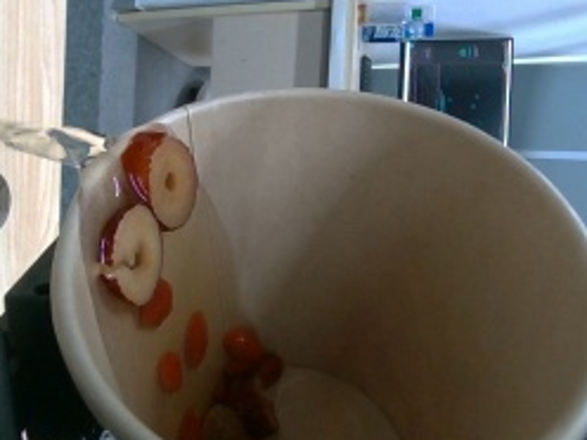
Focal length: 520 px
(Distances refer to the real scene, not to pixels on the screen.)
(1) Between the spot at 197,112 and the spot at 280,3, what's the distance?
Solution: 1.46 metres
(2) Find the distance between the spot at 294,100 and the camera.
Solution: 0.10 metres
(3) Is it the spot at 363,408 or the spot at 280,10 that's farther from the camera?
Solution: The spot at 280,10
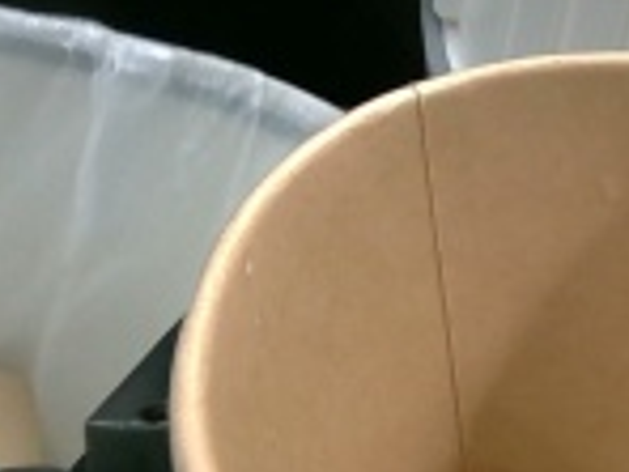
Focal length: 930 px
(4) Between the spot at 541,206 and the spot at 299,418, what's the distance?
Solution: 0.04 metres
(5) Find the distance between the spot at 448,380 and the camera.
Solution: 0.12 metres
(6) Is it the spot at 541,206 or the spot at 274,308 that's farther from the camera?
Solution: The spot at 541,206
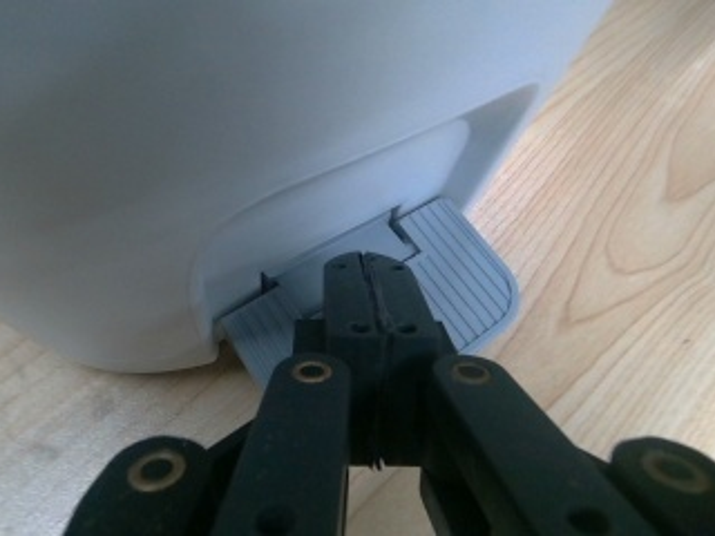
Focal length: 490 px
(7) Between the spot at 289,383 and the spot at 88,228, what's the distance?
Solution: 0.03 metres
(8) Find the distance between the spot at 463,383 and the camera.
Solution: 0.07 metres
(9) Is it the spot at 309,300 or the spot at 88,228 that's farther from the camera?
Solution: The spot at 309,300
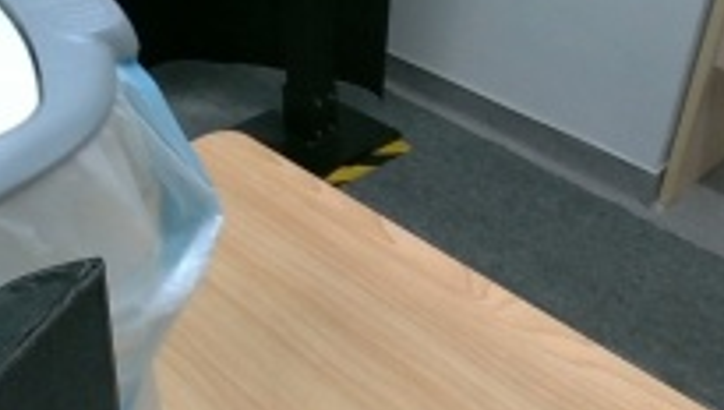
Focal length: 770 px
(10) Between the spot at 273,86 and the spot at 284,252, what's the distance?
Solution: 1.48 metres
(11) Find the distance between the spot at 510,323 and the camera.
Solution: 0.49 metres
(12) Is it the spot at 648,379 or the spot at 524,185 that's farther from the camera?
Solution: The spot at 524,185
